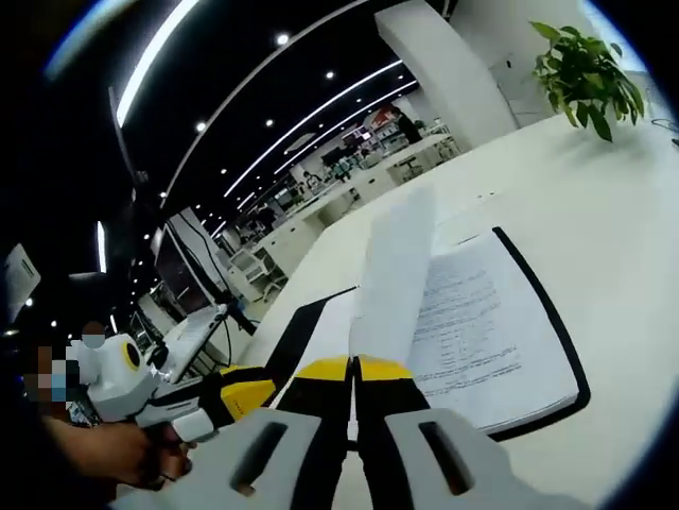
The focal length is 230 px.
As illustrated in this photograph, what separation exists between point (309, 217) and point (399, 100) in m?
5.252

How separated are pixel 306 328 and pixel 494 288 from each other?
357 mm

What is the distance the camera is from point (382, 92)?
5035 millimetres

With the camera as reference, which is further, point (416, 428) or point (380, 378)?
point (380, 378)

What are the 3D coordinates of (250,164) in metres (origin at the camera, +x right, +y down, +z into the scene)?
(-2.413, -2.396, 4.819)

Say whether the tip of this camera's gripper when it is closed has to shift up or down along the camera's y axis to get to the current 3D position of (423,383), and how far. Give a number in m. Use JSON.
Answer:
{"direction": "down", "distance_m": 0.060}

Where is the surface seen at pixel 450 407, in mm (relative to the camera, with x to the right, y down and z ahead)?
(90, 129, 151)

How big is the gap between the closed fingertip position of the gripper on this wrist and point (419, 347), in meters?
0.138

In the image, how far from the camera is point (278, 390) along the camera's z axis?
12.45 inches

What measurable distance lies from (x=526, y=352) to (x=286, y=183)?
19.951 ft

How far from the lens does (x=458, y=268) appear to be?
0.986 ft

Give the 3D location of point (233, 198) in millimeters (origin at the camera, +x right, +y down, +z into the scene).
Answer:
(-3186, -1747, 5502)

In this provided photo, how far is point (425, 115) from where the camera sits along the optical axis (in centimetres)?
533.0

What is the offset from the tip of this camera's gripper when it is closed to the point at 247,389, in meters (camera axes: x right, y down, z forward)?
(-0.082, 0.038, 0.015)

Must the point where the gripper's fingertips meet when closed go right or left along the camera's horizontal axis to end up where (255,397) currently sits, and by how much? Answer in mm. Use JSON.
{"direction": "left", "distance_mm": 77}

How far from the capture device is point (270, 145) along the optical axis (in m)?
4.588

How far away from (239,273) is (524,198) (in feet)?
11.585

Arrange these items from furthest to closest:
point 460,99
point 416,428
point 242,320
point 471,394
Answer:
point 460,99 > point 242,320 > point 471,394 > point 416,428

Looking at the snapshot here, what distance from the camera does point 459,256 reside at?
32.0cm

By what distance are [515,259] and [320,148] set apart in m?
6.332

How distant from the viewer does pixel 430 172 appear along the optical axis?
901mm

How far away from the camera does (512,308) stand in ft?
0.617

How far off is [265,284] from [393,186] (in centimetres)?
234.4

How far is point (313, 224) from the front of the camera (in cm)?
279.6

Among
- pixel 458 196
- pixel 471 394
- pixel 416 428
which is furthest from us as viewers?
pixel 458 196

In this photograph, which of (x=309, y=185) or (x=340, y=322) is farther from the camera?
(x=309, y=185)

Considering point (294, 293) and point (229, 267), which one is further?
point (229, 267)
